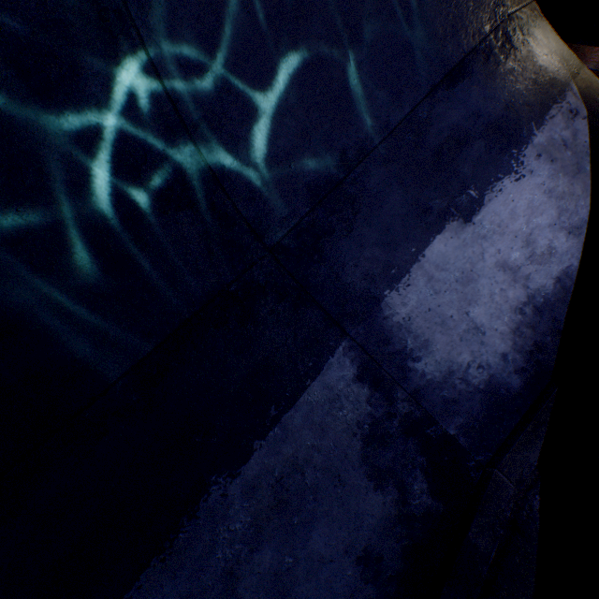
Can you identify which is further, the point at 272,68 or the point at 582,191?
the point at 582,191

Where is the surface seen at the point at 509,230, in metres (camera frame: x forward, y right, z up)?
(2.72, 1.91, 0.62)

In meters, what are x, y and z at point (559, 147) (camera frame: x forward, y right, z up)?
(2.77, 2.41, 1.41)

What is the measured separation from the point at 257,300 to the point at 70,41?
175cm

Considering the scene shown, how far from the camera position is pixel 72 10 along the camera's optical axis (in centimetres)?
148

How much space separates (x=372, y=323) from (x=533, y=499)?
175cm

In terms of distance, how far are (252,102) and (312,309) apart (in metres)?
1.60

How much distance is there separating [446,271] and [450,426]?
51.5 inches

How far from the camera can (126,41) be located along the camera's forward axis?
167 centimetres

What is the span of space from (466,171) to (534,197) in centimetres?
67

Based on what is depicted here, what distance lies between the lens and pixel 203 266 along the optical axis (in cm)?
217

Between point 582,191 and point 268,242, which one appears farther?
point 582,191

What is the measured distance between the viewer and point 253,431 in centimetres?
207

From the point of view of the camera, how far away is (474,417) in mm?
2521

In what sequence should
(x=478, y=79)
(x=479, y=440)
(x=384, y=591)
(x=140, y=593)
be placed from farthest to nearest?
(x=478, y=79)
(x=479, y=440)
(x=384, y=591)
(x=140, y=593)

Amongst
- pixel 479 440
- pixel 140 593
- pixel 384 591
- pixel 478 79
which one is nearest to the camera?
pixel 140 593

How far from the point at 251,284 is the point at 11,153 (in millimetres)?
1481

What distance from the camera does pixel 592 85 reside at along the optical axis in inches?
126

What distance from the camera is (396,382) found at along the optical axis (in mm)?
2494

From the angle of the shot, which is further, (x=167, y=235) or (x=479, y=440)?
(x=479, y=440)

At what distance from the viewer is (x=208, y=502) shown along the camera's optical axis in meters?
1.89

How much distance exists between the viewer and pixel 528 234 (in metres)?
2.72

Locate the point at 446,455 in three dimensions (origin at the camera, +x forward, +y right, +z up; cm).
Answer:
(242, 119, -126)
